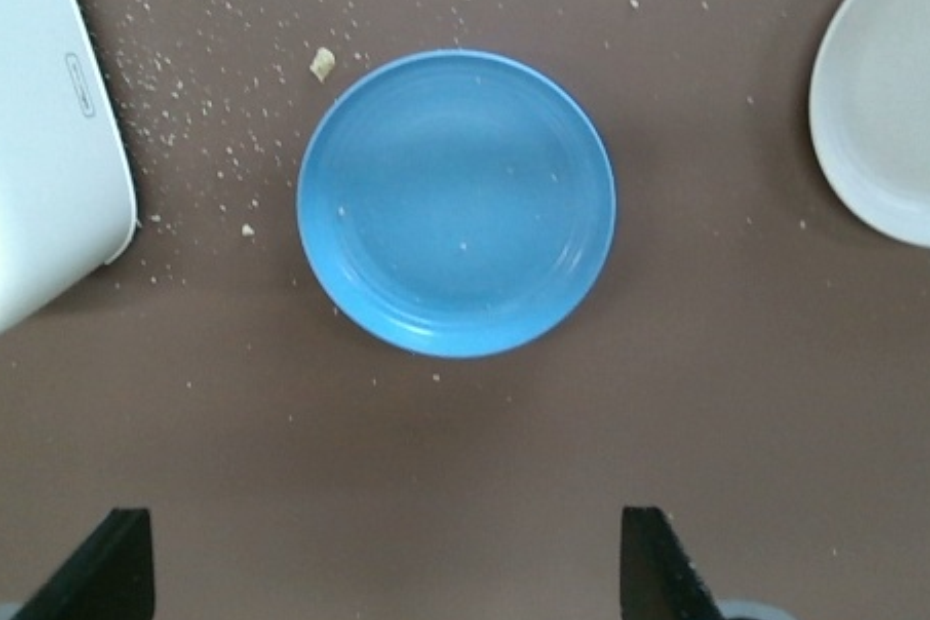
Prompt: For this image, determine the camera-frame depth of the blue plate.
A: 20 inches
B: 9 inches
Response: A

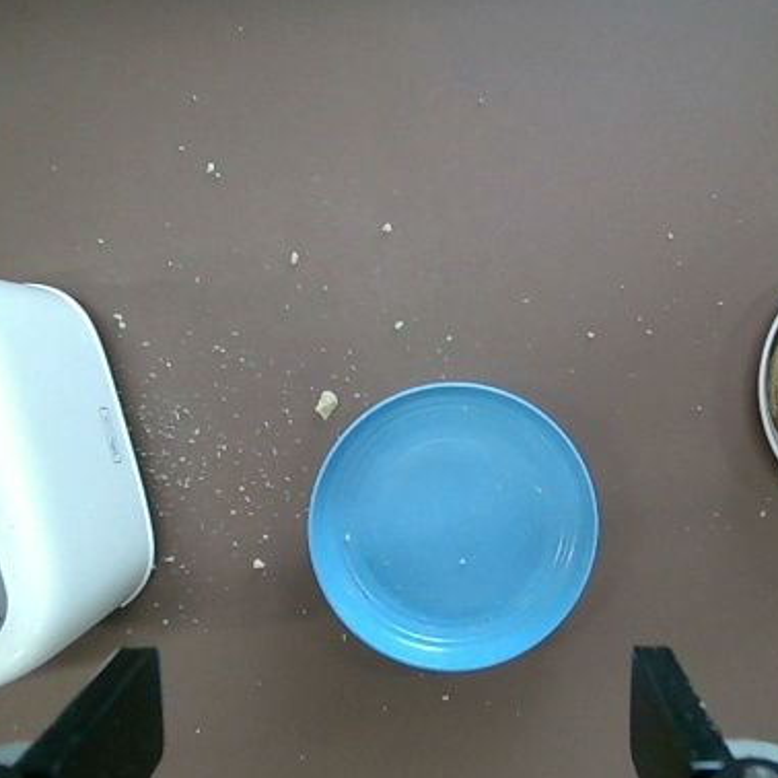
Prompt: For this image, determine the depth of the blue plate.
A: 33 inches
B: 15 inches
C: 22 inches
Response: C

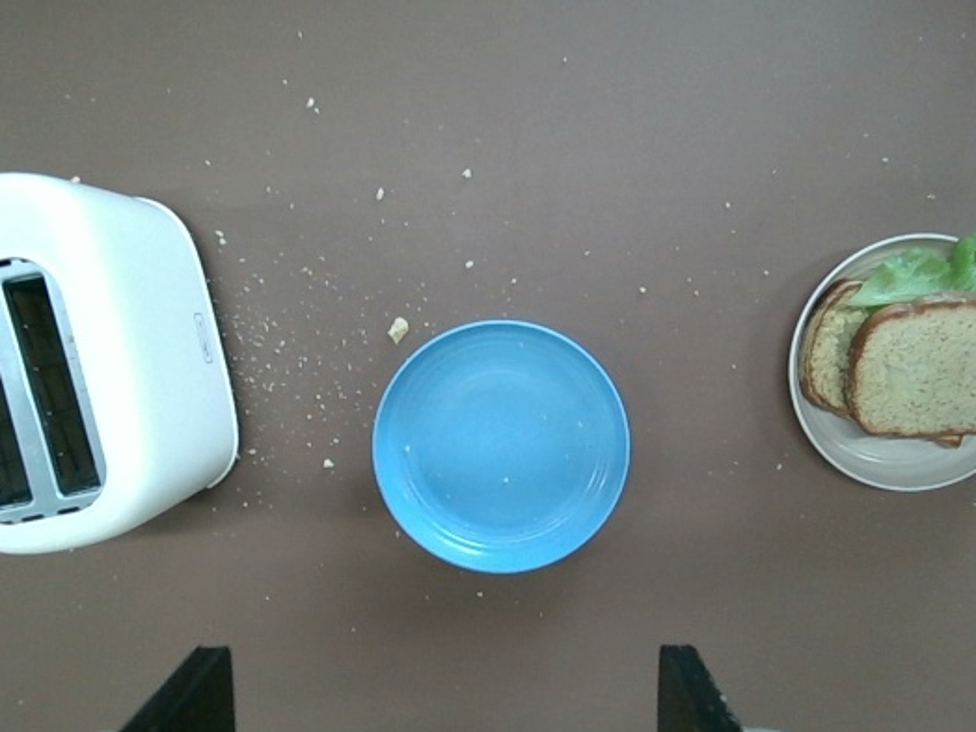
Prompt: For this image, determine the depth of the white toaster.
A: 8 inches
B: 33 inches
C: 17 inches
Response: C

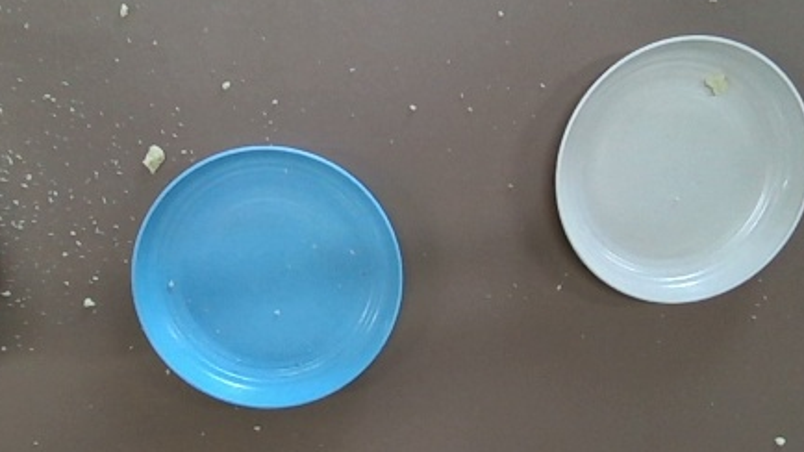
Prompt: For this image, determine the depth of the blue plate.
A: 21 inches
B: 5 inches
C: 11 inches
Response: A

